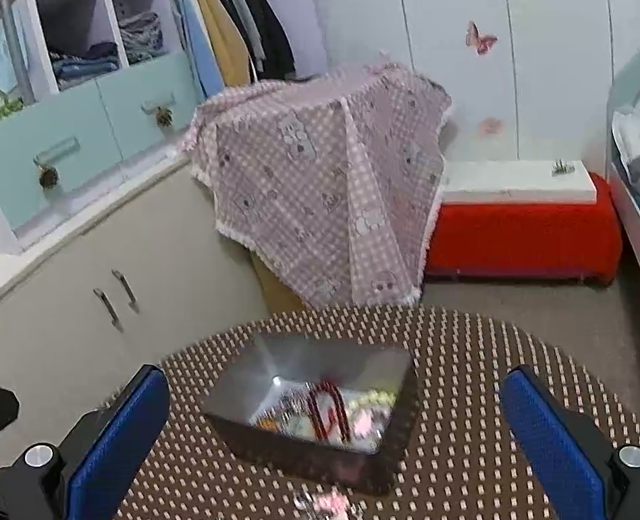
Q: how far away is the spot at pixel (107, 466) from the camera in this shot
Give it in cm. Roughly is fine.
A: roughly 7 cm
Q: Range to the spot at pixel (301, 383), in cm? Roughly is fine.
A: roughly 38 cm
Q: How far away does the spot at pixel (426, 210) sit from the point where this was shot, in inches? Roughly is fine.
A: roughly 53 in
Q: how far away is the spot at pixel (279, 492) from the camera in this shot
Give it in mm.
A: roughly 285 mm
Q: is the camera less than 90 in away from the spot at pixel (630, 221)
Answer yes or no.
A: yes
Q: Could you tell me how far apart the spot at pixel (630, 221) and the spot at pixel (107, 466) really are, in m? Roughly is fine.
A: roughly 1.45 m
